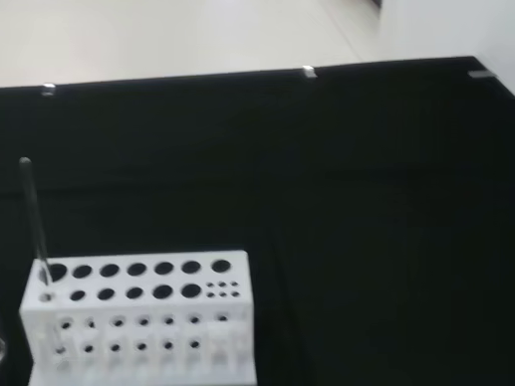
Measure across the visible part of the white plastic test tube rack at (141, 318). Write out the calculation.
Real size ≈ 22.9 cm
Edge pixels: (23, 326), (253, 317)
Size in the image = √((253 − 23)² + (326 − 317)²) = 230 px
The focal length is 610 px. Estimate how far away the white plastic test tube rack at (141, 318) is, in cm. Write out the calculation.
Distance from the camera = focal length × real size ÷ size in the image = 610 × 22.9 ÷ 230 = 60.7 cm
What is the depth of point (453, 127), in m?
1.01
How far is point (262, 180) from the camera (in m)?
0.91
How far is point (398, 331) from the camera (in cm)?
67.1
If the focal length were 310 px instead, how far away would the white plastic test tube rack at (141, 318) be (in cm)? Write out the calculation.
Distance from the camera = focal length × real size ÷ size in the image = 310 × 22.9 ÷ 230 = 30.9 cm
